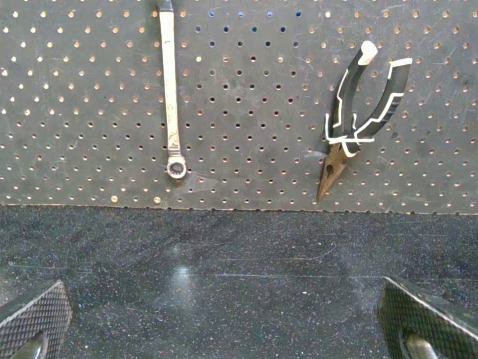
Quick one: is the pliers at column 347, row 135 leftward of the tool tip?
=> No.
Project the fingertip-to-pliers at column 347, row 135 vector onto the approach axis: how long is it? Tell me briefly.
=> Around 0.255 meters to go.
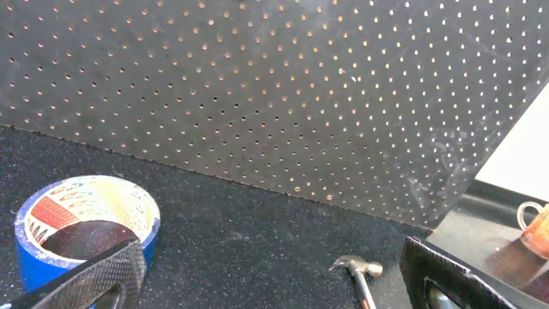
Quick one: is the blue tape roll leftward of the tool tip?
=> Yes.
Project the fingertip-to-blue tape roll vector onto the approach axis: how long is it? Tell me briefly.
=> Around 0.042 meters to go.
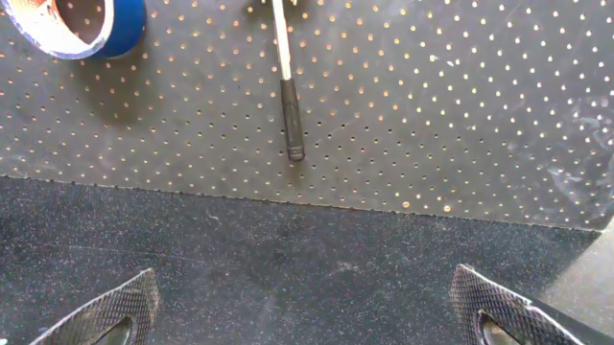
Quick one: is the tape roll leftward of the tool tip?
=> Yes.
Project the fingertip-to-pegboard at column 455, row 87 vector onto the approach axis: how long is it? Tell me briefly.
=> Around 0.248 meters to go.
